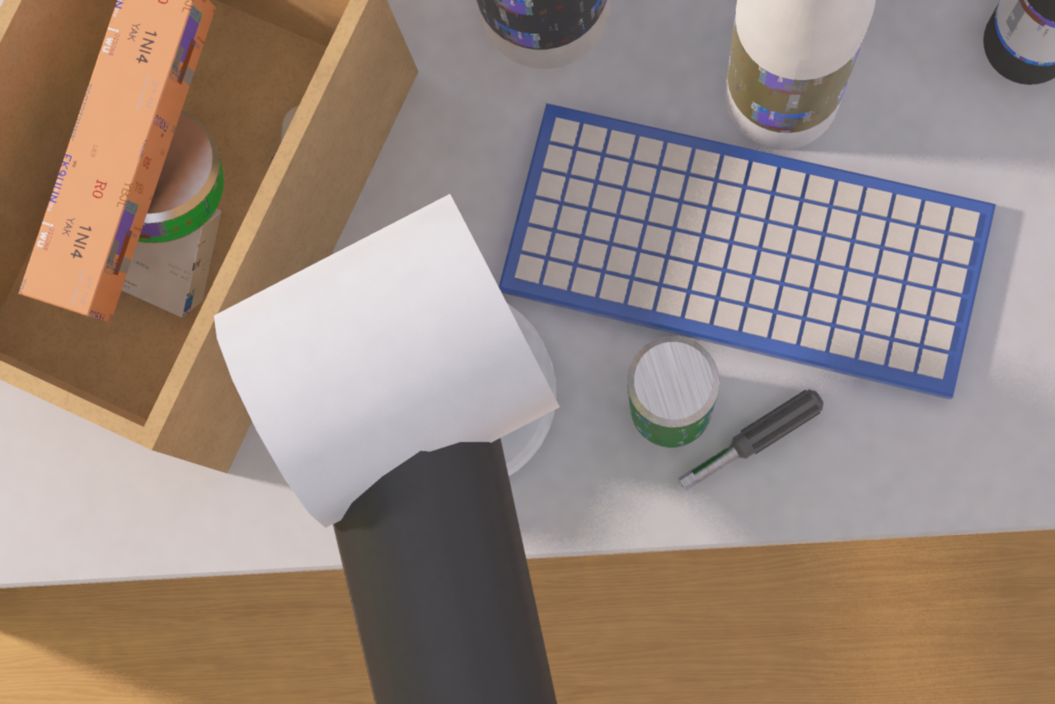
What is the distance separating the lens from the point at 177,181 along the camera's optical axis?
3.419 feet

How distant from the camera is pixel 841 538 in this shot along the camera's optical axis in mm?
1078

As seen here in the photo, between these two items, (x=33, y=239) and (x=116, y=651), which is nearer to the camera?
(x=33, y=239)

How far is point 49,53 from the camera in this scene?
105.2 centimetres

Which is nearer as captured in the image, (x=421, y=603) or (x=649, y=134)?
(x=421, y=603)

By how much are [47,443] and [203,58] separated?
0.282m

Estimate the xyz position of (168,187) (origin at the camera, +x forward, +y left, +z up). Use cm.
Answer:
(104.0, 22.2, 10.2)

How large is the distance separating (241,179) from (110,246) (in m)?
0.169

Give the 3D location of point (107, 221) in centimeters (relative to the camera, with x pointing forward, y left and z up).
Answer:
(98.9, 24.7, 7.7)

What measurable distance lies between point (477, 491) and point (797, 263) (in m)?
0.477

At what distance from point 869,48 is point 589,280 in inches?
9.67

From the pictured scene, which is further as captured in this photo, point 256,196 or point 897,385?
point 897,385

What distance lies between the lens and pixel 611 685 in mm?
1782

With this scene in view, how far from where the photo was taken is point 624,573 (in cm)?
179.9

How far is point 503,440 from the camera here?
1067 mm

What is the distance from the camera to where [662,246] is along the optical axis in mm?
1097

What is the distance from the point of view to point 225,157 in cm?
114.3
